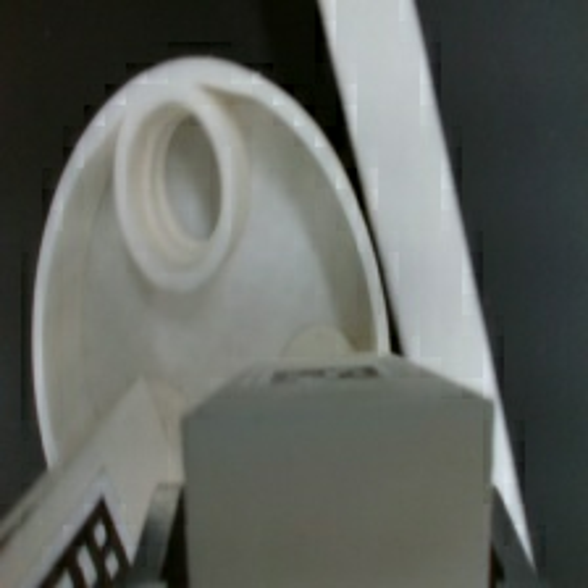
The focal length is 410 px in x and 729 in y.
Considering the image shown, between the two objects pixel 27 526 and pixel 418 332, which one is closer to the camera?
pixel 27 526

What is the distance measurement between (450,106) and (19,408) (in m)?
0.163

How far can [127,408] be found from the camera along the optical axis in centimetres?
11.8

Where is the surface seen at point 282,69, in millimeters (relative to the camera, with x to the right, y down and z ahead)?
(-5, -39, 131)

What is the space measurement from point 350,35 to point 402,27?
0.041 ft

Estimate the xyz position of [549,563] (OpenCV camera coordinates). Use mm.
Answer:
(92, 56, 151)

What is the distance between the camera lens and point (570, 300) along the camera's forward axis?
0.449 feet

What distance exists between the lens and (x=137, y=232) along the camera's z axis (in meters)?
0.118

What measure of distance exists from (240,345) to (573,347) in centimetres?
11.1

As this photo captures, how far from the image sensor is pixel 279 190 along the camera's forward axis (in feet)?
0.422

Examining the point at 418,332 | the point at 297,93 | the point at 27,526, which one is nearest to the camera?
the point at 27,526

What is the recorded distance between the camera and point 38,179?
0.141 metres

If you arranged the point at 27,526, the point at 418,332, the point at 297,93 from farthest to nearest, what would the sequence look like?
the point at 297,93
the point at 418,332
the point at 27,526

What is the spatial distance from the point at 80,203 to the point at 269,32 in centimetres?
6.3

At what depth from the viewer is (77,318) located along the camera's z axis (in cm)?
13.6

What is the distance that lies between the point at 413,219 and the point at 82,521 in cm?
9.0

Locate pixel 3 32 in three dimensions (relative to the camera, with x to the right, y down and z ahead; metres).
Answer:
(-0.096, -0.047, 0.135)

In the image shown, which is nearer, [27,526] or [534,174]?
[27,526]

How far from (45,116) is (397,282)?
0.118 metres

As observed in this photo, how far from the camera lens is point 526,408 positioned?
143mm

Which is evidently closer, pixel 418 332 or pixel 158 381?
pixel 418 332

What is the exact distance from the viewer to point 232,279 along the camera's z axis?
5.31 inches

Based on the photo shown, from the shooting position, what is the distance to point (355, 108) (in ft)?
0.343
